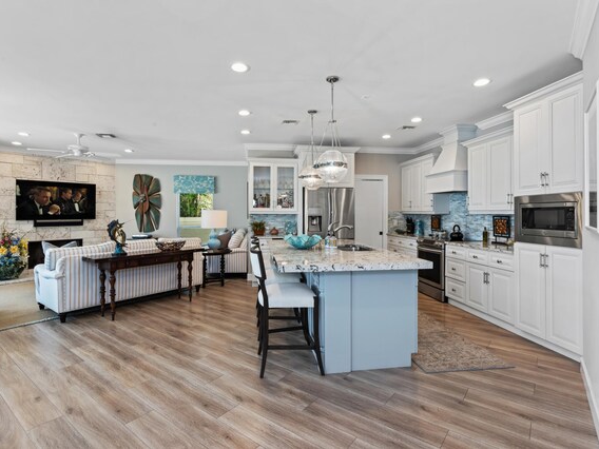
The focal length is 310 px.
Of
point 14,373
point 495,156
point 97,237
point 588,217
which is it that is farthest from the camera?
point 97,237

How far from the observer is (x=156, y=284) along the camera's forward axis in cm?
464

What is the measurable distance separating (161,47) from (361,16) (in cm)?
155

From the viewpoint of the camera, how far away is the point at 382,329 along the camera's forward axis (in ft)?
8.28

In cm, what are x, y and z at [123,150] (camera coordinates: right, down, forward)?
(-364, -154, 652)

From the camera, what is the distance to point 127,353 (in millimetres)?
2845

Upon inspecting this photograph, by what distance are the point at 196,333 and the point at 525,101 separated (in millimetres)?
4103

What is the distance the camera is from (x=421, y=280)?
4.95 meters

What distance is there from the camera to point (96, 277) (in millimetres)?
3985

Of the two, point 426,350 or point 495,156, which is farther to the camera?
point 495,156

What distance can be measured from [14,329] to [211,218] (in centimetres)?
313

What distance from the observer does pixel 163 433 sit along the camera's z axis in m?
1.80

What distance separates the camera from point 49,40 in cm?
238

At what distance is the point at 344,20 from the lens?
2.12 metres

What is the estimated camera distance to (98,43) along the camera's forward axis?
2427 mm

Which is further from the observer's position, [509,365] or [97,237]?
[97,237]

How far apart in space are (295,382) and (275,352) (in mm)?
562

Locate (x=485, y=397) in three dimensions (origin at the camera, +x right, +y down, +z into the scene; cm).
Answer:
(127, 118, 212)

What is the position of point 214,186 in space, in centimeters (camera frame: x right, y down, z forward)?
(-214, -97, 791)

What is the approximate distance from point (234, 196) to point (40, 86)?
492cm

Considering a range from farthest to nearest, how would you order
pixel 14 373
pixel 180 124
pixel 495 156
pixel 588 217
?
pixel 180 124 > pixel 495 156 > pixel 14 373 > pixel 588 217

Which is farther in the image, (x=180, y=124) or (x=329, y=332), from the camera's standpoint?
(x=180, y=124)

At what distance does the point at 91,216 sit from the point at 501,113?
8206mm
